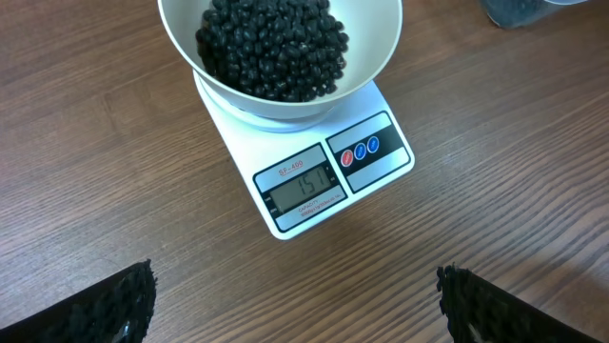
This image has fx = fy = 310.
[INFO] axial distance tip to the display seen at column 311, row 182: 16.9 cm
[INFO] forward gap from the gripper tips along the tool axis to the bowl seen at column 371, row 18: 21.3 cm
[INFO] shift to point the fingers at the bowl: right: 5.4 cm, then up: 7.4 cm
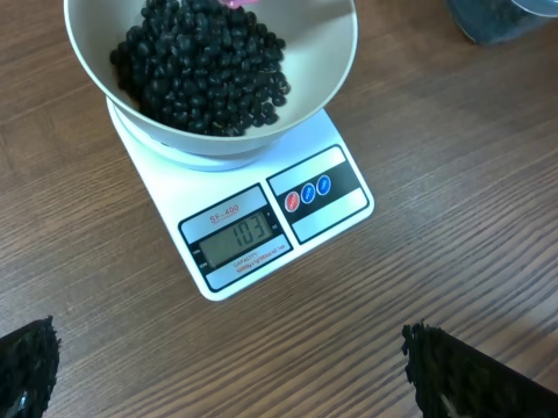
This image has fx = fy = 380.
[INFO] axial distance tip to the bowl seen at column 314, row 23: 22.3 cm
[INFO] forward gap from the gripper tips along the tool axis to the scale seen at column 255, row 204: 18.0 cm
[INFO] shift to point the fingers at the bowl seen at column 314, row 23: right: 5.1 cm, then up: 7.4 cm
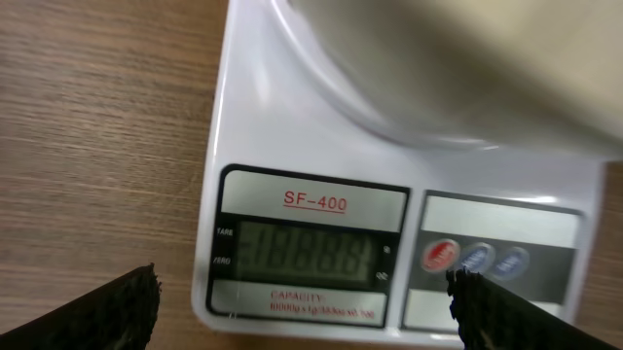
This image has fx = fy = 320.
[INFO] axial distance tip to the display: 1.8 cm
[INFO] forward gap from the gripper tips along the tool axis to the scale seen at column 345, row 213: 2.5 cm
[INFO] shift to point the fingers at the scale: right: 1.3 cm, then up: 1.0 cm
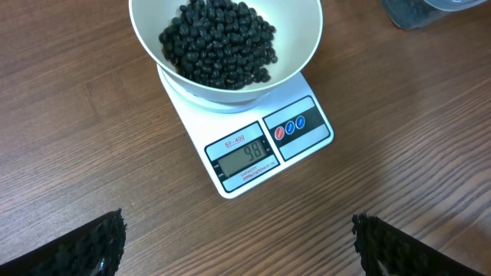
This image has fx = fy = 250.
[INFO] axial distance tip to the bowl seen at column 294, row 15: 22.3 cm
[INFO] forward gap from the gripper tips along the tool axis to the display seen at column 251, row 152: 16.8 cm
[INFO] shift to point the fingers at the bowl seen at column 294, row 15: right: 5.0 cm, then up: 7.4 cm
